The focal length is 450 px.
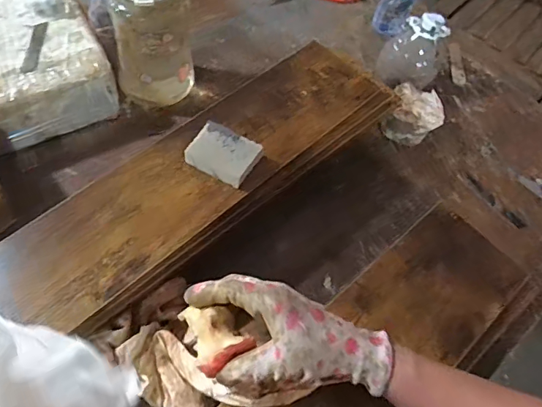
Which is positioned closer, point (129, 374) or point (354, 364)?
point (129, 374)

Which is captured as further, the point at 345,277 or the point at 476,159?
the point at 476,159

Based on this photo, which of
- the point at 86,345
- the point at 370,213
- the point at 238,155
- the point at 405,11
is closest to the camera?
the point at 86,345

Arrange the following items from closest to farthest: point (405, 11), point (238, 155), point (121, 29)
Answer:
point (238, 155) → point (121, 29) → point (405, 11)

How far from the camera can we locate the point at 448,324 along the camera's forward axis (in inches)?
19.53

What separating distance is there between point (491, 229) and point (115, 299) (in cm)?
49.3

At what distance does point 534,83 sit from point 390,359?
4.654 feet

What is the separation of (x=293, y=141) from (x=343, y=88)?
106mm

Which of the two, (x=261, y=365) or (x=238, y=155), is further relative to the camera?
(x=238, y=155)

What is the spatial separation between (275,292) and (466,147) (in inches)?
17.56

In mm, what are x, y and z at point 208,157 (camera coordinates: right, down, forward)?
(-70, -51, 483)

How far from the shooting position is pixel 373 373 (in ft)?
1.238

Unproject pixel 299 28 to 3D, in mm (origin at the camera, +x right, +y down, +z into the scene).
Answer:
(53, -325, 811)

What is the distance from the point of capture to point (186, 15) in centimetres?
58.0

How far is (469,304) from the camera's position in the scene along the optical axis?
0.509 metres

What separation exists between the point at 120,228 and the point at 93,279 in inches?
2.21

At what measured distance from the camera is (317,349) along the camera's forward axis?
1.225ft

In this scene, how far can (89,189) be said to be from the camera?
0.458 metres

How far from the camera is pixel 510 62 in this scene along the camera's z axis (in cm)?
154.3

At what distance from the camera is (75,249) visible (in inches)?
16.91

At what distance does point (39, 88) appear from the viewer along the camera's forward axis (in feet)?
1.745

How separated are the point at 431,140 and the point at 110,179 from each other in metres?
0.478

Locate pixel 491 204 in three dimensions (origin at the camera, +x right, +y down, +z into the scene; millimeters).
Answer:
(299, -2, 650)
